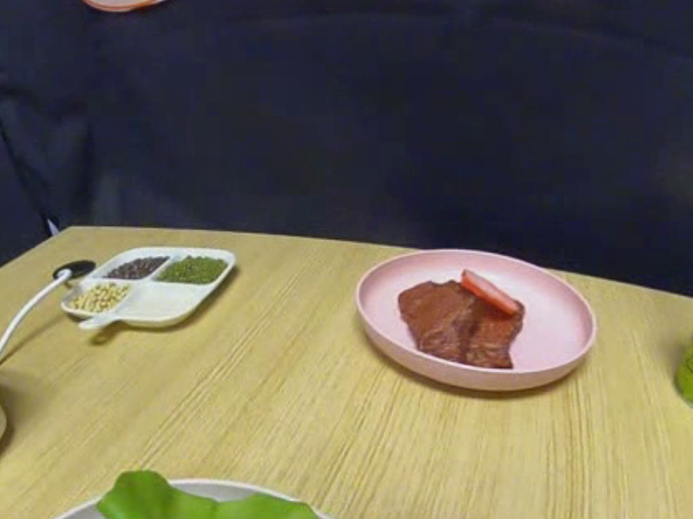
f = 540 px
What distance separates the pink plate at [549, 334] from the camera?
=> 43.5 centimeters
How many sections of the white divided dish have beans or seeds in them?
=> Three sections of the dish have beans or seeds in them.
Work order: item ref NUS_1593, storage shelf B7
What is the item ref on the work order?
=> The item ref is NUS_1593.
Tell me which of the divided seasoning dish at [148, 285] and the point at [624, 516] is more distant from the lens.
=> the divided seasoning dish
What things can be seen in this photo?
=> There is a wooden table with a pink plate of meat, a white divided dish of beans or seeds, a white-handled utensil with a black end, and some leafy greens on a dish.
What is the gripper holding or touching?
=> Nothing that can be seen
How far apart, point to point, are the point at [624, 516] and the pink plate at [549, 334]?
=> 19.7 centimeters
